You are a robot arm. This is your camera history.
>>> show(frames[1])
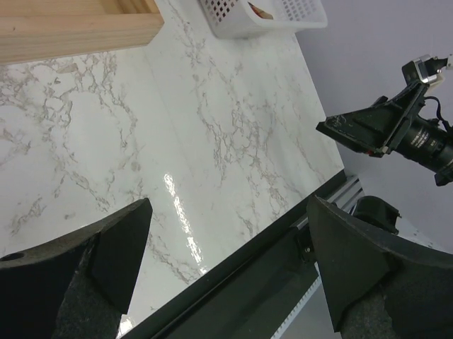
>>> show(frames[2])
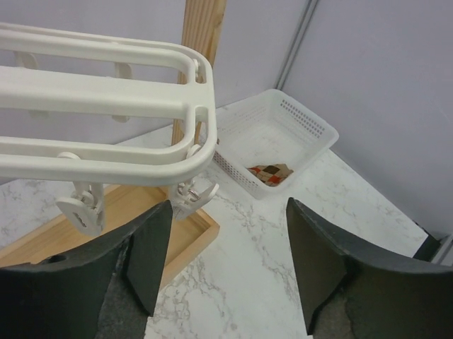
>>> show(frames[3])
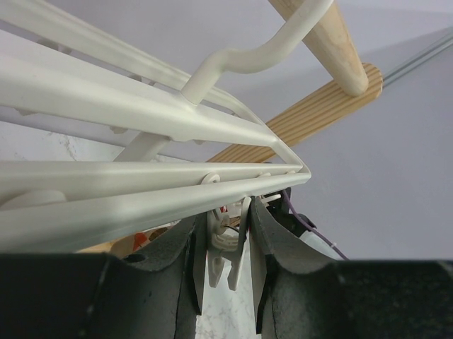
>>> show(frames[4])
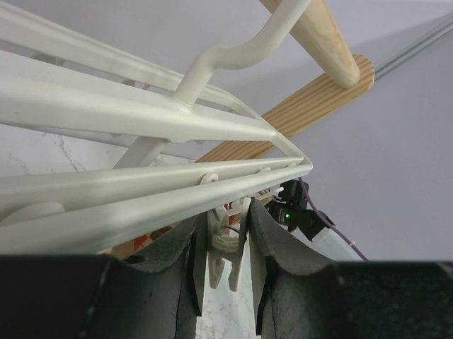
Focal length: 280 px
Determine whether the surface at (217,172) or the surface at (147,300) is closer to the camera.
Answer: surface at (147,300)
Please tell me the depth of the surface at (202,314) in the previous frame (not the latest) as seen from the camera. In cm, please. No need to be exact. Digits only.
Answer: 69
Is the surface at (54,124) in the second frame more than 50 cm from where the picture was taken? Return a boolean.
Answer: true
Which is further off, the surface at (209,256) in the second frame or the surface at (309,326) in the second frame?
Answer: surface at (209,256) in the second frame
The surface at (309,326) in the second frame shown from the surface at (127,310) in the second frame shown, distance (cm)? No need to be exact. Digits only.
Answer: 7
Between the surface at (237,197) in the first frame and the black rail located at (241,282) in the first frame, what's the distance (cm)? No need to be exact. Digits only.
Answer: 13
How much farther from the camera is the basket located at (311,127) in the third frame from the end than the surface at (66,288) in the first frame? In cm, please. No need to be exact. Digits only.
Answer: 78
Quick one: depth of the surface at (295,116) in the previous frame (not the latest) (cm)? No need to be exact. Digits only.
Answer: 37
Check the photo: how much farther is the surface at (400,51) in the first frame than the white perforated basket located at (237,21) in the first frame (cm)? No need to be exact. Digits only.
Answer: 23
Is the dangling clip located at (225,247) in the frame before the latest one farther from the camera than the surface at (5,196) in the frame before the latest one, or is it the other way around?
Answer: dangling clip located at (225,247) in the frame before the latest one
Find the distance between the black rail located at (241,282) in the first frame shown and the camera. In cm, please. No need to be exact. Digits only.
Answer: 41
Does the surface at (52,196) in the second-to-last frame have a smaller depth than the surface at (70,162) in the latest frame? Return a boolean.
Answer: true
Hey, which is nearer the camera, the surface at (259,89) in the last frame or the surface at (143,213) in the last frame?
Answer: surface at (143,213) in the last frame
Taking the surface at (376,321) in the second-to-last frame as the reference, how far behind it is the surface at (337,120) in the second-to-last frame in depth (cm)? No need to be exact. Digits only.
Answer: 32
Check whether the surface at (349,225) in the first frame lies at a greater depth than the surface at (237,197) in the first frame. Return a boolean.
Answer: false
